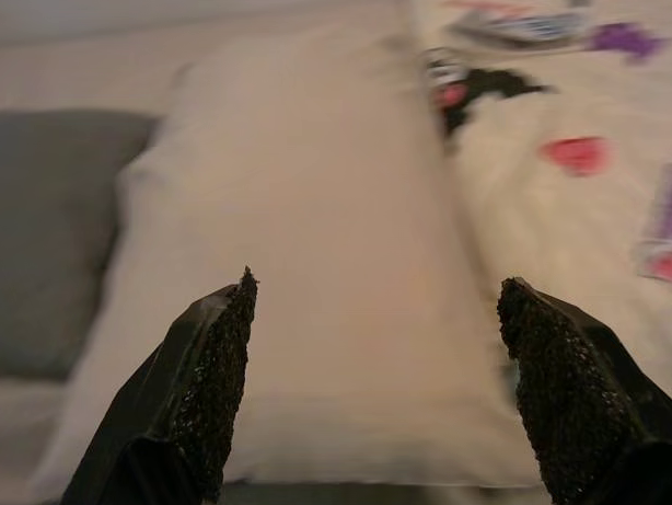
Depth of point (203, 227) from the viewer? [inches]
roughly 15.3 inches
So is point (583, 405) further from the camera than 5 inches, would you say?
no
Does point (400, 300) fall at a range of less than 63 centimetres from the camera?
yes
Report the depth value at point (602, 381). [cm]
roughly 7.3 centimetres
